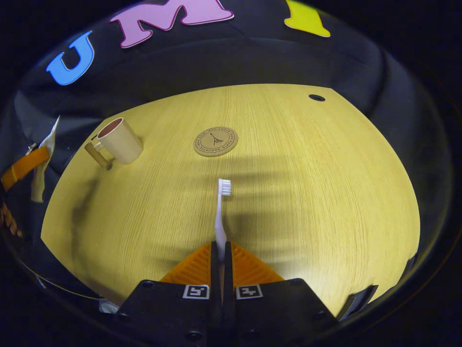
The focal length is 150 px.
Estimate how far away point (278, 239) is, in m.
0.176
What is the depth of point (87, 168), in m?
0.375
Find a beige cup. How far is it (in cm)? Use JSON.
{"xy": [116, 138], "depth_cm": 26.8}
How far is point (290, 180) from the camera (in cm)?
22.2
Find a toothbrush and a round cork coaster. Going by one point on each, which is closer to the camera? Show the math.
Toothbrush: pixel (224, 182), depth ≈ 19.6 cm
Round cork coaster: pixel (215, 142), depth ≈ 30.4 cm
Compare the depths: 19.6 < 30.4
Closer to the camera: toothbrush
